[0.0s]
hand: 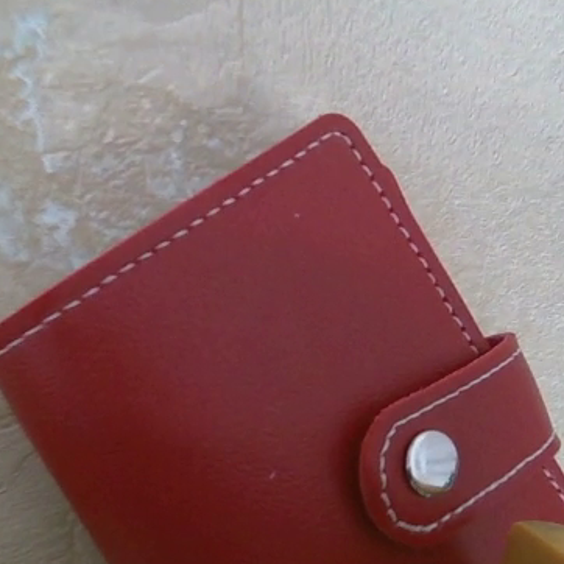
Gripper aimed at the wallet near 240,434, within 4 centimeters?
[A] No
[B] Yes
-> B
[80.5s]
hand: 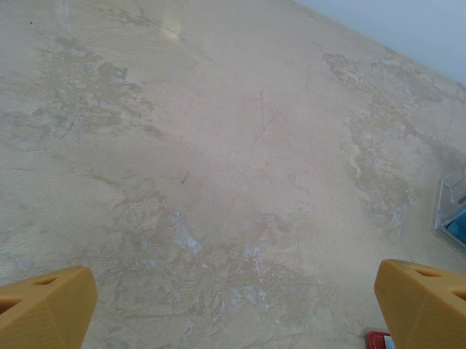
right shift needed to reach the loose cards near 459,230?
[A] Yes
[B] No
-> A
